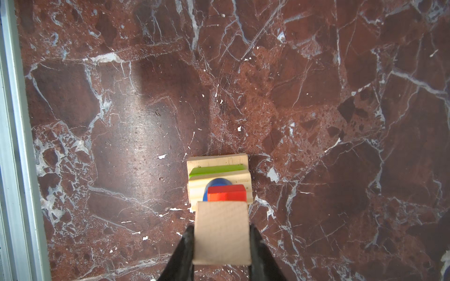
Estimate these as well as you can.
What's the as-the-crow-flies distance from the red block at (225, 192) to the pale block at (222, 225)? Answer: Somewhere around 3.5cm.
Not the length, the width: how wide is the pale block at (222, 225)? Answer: 2.9cm wide.
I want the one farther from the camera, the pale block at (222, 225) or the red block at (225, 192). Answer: The red block is deeper.
